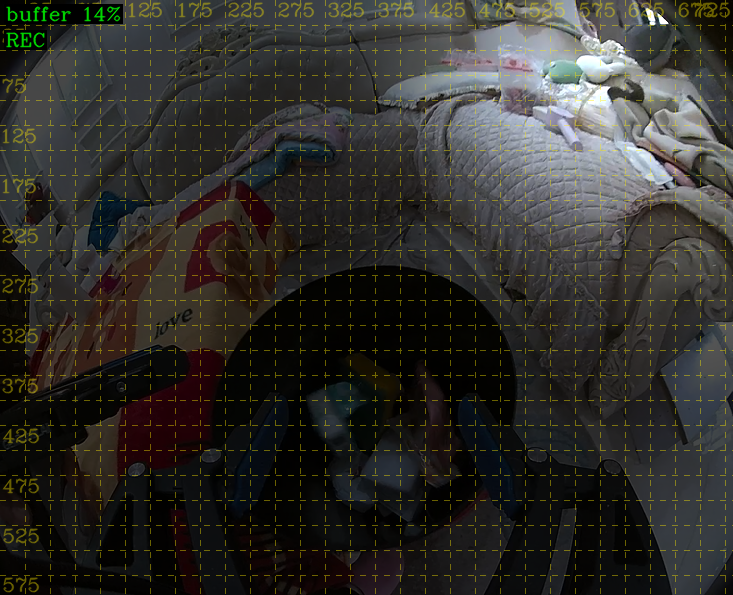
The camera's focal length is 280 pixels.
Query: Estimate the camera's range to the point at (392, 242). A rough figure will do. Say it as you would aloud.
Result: one hundred one centimetres
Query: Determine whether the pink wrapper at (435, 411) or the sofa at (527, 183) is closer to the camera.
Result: the pink wrapper
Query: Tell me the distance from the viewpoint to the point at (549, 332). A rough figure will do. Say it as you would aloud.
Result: fifty-five centimetres
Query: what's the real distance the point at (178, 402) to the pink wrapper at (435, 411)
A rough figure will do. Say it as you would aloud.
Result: twenty-one centimetres
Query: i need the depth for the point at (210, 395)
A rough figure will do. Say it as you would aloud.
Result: eighteen centimetres
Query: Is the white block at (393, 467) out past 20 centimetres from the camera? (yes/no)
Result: yes
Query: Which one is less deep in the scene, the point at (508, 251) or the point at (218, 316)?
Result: the point at (218, 316)
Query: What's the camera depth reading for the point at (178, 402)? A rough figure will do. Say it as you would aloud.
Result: seventeen centimetres
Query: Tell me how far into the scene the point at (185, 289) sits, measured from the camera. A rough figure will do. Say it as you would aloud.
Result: twenty-six centimetres
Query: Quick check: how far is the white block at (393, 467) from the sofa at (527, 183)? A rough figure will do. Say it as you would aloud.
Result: fifty-seven centimetres
